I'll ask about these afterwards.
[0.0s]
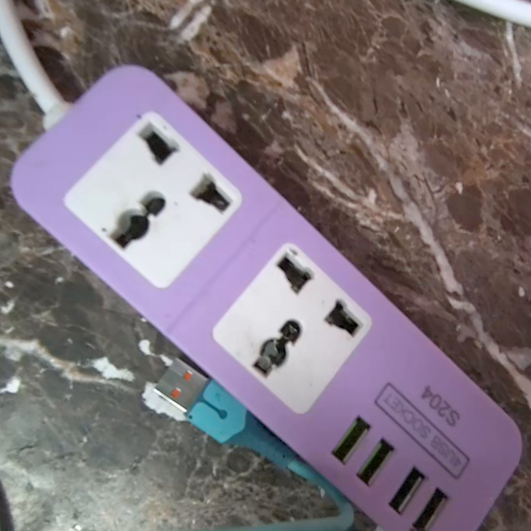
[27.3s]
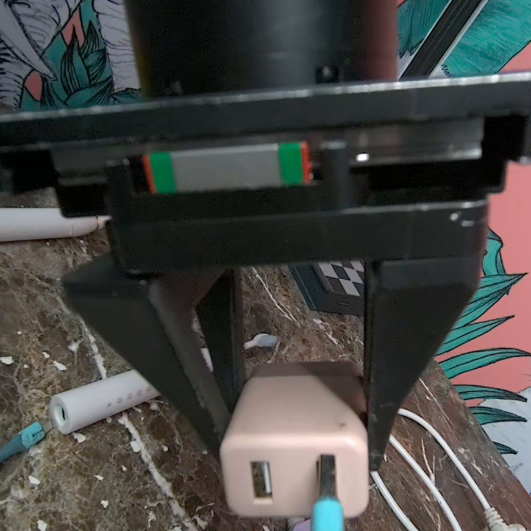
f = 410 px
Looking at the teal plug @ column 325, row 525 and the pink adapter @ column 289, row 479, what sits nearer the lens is the teal plug.
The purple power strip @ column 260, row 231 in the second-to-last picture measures 4.9 cm across.
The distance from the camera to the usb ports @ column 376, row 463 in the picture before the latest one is 12.0 cm.
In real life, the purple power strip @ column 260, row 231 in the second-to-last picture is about 15.8 cm long.
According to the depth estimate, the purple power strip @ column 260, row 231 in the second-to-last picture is 11.6 cm from the camera.
